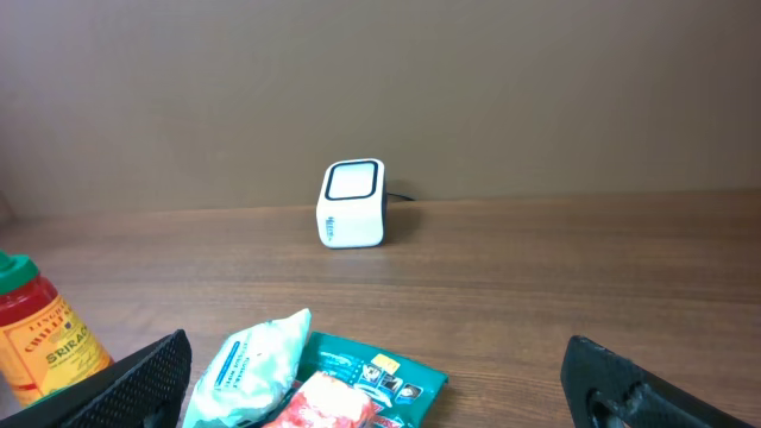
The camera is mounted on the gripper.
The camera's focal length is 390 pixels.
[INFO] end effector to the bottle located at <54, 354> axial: 12.9 cm.
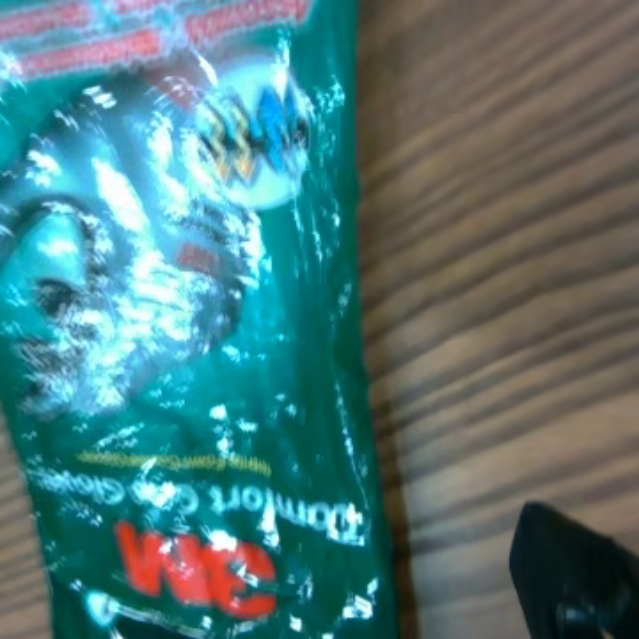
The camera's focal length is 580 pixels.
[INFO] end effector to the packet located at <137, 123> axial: 7.9 cm.
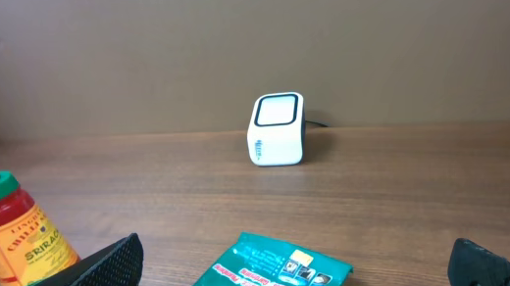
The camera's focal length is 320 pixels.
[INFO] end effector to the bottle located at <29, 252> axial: 13.1 cm.
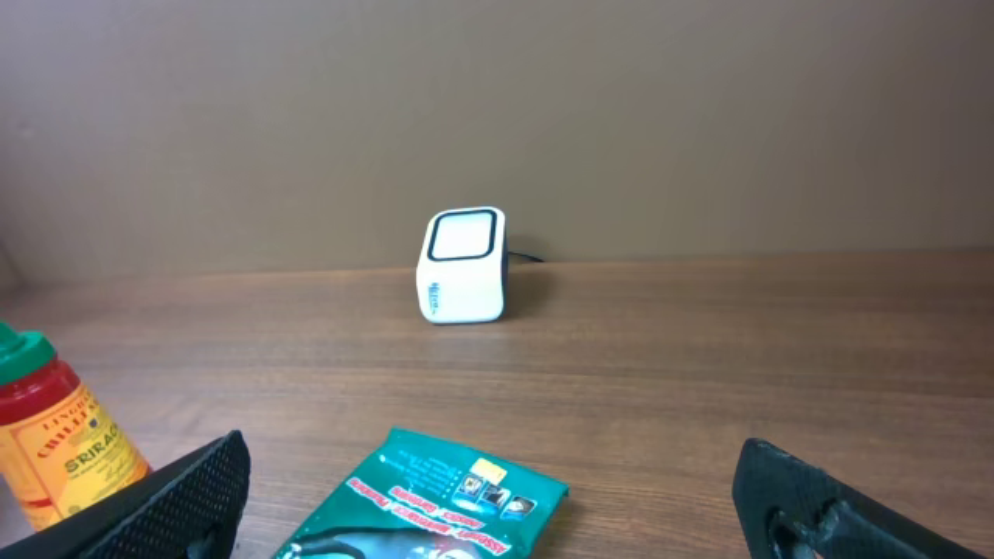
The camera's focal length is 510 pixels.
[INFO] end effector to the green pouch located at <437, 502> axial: 14.5 cm.
